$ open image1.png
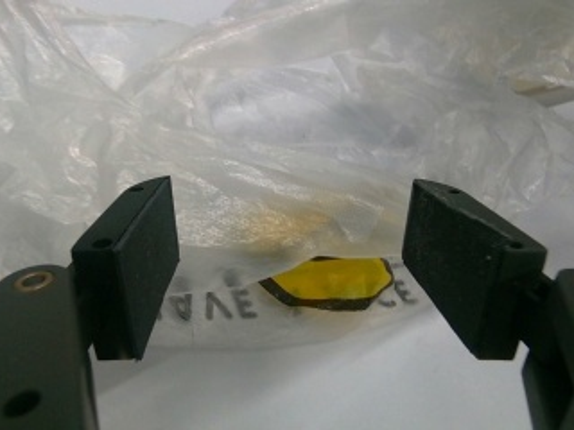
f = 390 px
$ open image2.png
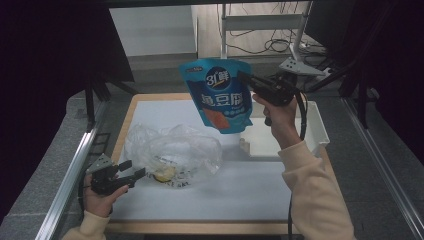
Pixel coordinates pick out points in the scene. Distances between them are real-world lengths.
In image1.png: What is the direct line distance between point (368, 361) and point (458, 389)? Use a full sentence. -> The vector from point (368, 361) to point (458, 389) has a length of 45 millimetres.
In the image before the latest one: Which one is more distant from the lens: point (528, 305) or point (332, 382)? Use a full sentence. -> Ranking point (528, 305) and point (332, 382) by depth, the farther comes out as point (332, 382).
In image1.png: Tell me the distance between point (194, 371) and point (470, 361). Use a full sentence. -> A straight line from point (194, 371) to point (470, 361) would be 135 millimetres long.
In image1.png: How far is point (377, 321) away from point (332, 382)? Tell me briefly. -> The 3D distance between point (377, 321) and point (332, 382) comes to 40 millimetres.
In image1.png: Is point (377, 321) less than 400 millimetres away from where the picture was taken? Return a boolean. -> true
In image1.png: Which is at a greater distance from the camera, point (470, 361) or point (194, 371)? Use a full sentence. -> Between point (470, 361) and point (194, 371), the greater distance from the camera belongs to point (470, 361).
